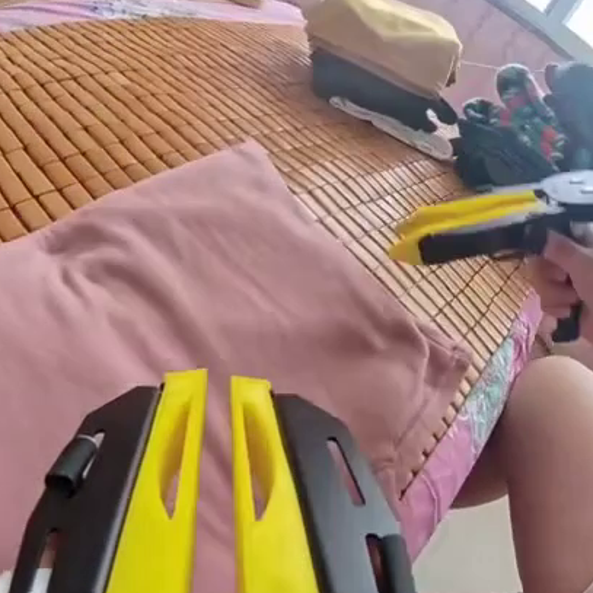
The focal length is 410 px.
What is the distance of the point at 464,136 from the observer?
0.678 metres

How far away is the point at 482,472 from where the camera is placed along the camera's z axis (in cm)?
45.6

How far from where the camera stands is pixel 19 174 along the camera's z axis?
29.7 cm

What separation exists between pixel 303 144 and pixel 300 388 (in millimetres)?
354

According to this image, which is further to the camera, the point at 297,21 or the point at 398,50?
the point at 297,21

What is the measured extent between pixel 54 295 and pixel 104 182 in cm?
14.9

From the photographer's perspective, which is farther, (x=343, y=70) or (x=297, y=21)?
(x=297, y=21)

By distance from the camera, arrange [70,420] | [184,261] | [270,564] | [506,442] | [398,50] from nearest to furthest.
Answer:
1. [270,564]
2. [70,420]
3. [184,261]
4. [506,442]
5. [398,50]

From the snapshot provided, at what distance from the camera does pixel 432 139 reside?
685 mm

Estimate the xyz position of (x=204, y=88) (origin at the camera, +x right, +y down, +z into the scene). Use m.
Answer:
(-0.113, -0.285, 0.515)

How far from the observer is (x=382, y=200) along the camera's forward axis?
0.504m

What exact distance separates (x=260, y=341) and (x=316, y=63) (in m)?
0.556

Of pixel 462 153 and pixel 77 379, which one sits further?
pixel 462 153

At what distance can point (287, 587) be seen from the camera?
58 mm

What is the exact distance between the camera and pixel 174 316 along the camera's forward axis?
0.847 feet

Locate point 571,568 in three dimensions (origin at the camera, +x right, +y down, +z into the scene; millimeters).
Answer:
(240, 205, 249)

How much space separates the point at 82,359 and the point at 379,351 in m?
0.218

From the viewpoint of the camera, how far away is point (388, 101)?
63.9 cm

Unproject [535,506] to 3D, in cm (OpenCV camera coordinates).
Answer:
(23.9, 18.6, 32.7)

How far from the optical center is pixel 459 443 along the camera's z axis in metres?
0.335

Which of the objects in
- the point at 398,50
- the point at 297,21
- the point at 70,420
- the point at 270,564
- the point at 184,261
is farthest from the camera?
the point at 297,21

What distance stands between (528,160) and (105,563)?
2.455 feet

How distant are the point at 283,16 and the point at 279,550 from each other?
3.884 feet
